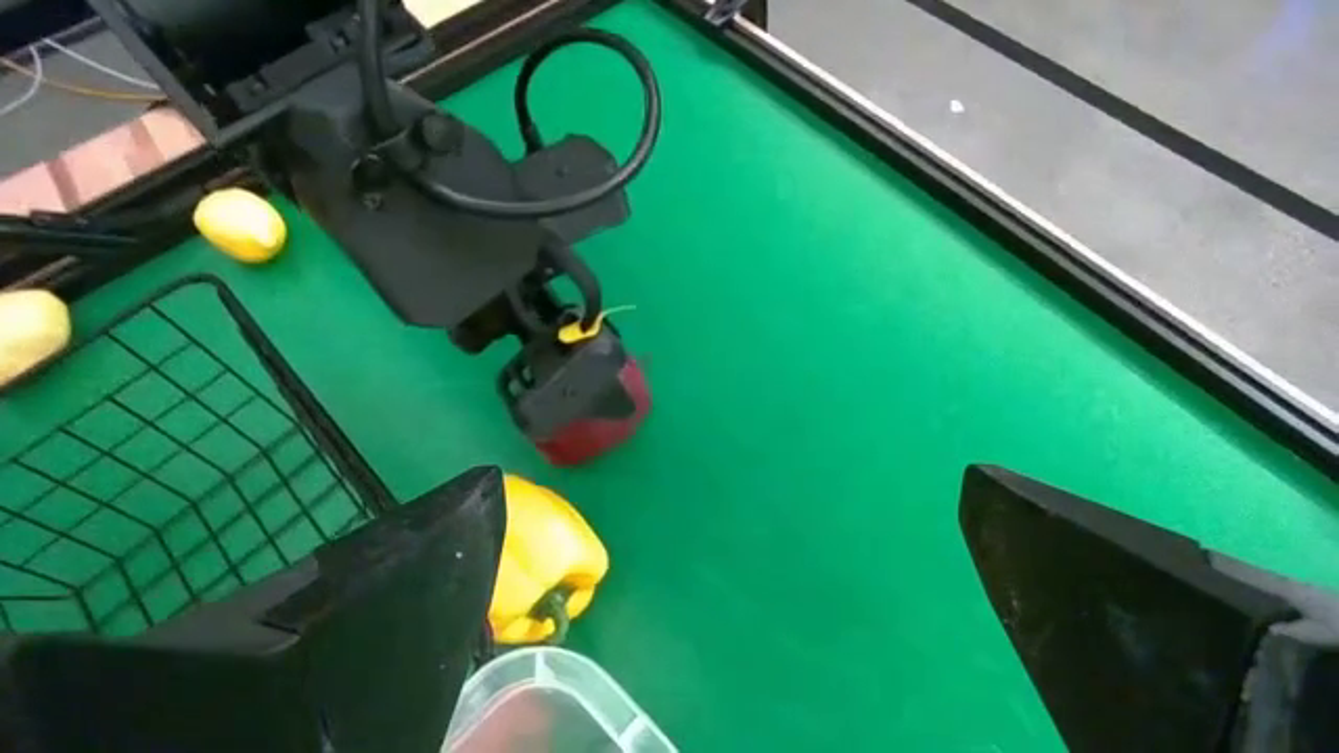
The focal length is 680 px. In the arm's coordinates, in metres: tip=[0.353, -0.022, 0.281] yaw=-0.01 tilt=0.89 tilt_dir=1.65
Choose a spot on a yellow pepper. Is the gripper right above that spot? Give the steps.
Yellow pepper: pixel (555, 557)
Going straight down, the gripper lands at: (760, 684)
Offset right in the picture: about -0.098 m
Offset up in the picture: about 0.052 m
Picture right, in the arm's axes = (cos(yaw), sin(yaw)) = (cos(-0.01), sin(-0.01)) = (1.000, -0.010)
Picture up, in the arm's axes = (-sin(yaw), cos(yaw)) = (0.010, 1.000)
Move = offset right * picture right + offset up * picture up = -0.098 * (1.000, -0.010) + 0.052 * (0.010, 1.000) = (-0.097, 0.053) m
Target = tip + move = (0.353, -0.022) + (-0.097, 0.053) = (0.256, 0.031) m
Distance to move = sqrt((-0.097)^2 + 0.053^2) = 0.111 m
Lined up (within 0.02 m)? 0.111 >= 0.02, so no
